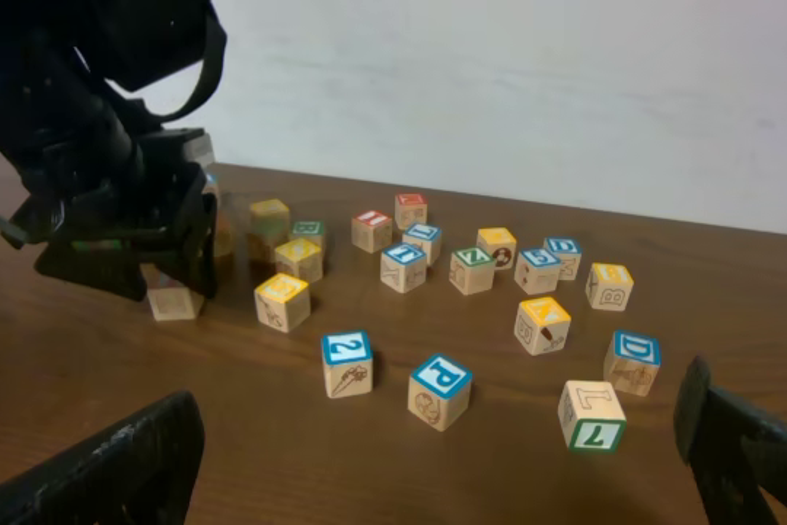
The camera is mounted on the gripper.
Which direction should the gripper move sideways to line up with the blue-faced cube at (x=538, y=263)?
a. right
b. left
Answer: a
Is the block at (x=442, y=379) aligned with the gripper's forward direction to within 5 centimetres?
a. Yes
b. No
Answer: b
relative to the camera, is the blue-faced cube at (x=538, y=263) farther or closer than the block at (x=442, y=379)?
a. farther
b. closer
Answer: a
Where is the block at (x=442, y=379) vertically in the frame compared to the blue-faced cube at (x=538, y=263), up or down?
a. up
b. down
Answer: b
